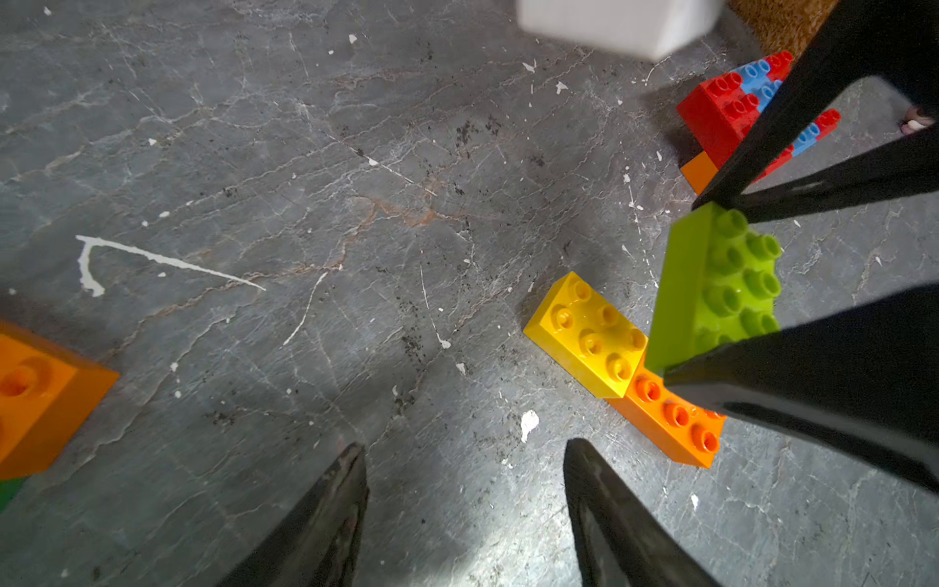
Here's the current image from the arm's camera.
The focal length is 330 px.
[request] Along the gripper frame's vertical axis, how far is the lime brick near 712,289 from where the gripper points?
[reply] 3.4cm up.
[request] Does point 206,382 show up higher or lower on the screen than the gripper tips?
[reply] Higher.
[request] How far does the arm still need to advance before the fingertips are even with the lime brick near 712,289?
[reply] Roughly 3.7cm.
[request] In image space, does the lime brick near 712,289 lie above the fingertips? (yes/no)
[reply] Yes.
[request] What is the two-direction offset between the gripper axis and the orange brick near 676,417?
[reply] 9.6cm right, 3.3cm down.
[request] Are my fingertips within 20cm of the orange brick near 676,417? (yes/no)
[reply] Yes.
